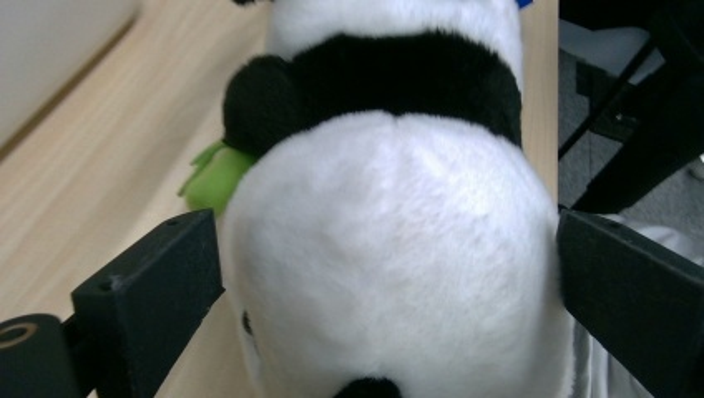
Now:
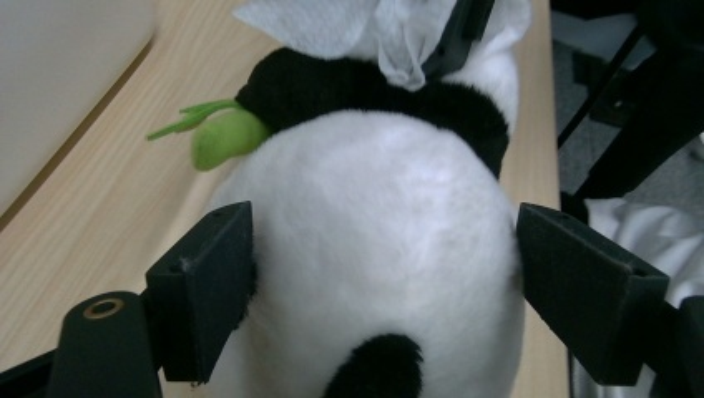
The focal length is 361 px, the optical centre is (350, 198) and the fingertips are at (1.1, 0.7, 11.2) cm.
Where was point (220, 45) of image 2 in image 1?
[207, 29]
